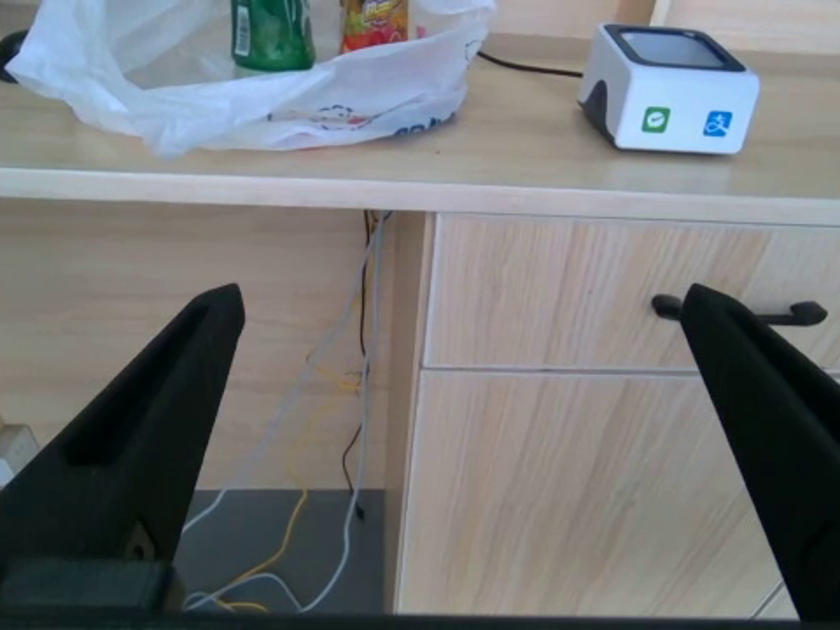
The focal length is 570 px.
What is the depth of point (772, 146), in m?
0.439
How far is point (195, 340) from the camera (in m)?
0.108
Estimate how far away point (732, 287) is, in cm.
41.4
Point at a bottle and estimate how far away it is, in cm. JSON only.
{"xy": [272, 42], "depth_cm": 45.3}
